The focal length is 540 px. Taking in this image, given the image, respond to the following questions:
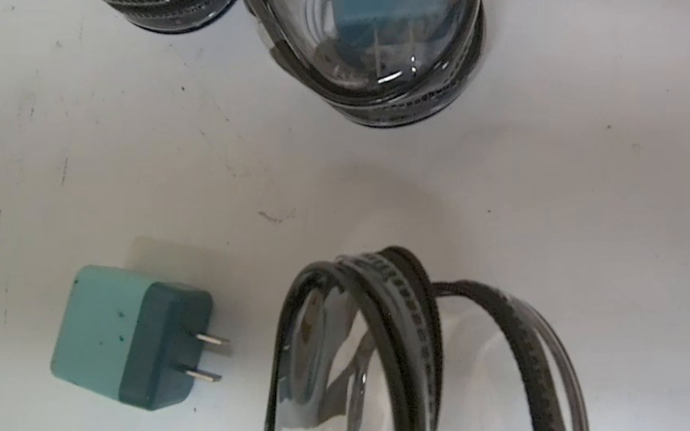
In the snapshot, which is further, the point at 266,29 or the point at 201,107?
the point at 201,107

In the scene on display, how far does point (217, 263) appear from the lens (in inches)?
8.71

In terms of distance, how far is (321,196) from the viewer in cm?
21.3

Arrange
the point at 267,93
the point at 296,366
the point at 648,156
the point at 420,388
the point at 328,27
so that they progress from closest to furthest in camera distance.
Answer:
the point at 420,388
the point at 296,366
the point at 648,156
the point at 328,27
the point at 267,93

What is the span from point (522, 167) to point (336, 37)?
80 millimetres

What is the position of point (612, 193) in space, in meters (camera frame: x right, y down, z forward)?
(0.096, -0.007, 0.183)

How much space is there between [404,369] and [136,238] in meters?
0.155

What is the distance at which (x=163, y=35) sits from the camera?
0.242 meters

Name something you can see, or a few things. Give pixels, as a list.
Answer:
- empty clear zip pouch [422, 412]

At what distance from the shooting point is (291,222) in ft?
0.705

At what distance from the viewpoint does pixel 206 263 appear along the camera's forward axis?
0.223m

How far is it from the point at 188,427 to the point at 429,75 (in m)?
0.154

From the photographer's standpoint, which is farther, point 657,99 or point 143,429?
point 143,429

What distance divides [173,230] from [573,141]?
0.160 meters

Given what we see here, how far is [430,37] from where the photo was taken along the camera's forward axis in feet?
0.577

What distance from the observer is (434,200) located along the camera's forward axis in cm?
20.0

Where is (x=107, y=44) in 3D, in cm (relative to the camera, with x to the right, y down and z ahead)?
(-10.2, -6.9, 25.0)

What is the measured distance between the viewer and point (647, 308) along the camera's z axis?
0.175 m
